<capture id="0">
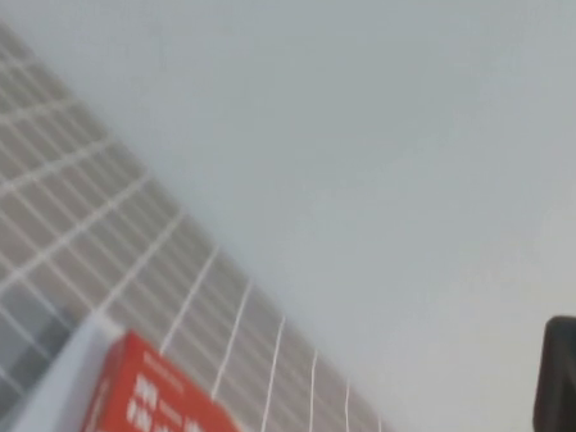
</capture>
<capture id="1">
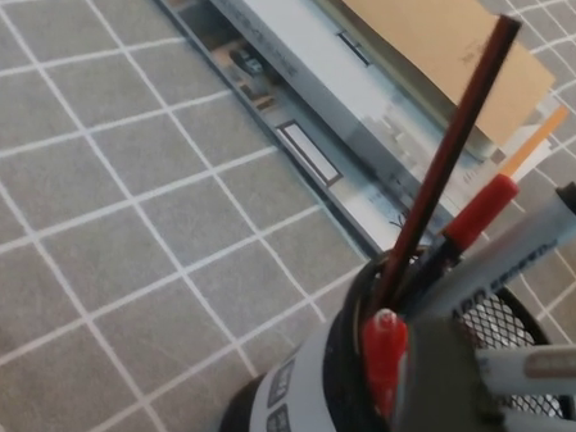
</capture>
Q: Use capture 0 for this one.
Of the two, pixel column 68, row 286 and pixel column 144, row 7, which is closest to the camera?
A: pixel column 68, row 286
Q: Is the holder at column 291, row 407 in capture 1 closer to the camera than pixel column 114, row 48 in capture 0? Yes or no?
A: Yes
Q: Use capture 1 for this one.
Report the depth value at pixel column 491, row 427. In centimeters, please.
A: 7.9
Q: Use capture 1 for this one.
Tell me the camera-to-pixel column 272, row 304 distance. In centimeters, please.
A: 34.5
